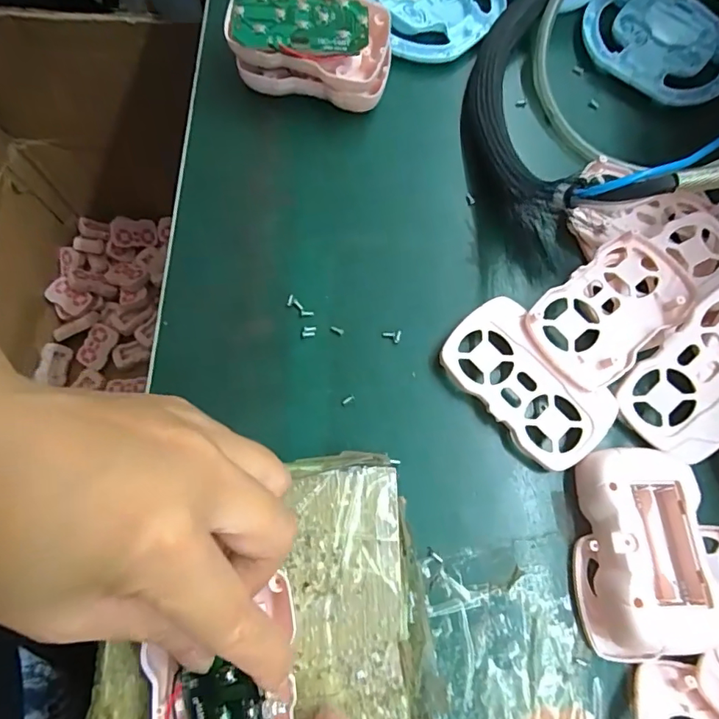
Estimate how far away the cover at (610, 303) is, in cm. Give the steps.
Opposite edges: (552, 366), (669, 255)
True span ≈ 8.5 cm
Apparent span = sqrt((669 - 552)^2 + (366 - 255)^2) = 161 px
Focal length ≈ 490 px
Depth = focal length * true span / apparent span = 490 * 8.5 / 161 = 25.9 cm
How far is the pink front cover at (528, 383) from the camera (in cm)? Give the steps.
Opposite edges: (460, 322), (594, 449)
True span ≈ 9.6 cm
Apparent span = sqrt((594 - 460)^2 + (449 - 322)^2) = 185 px
Depth = focal length * true span / apparent span = 490 * 9.6 / 185 = 25.4 cm
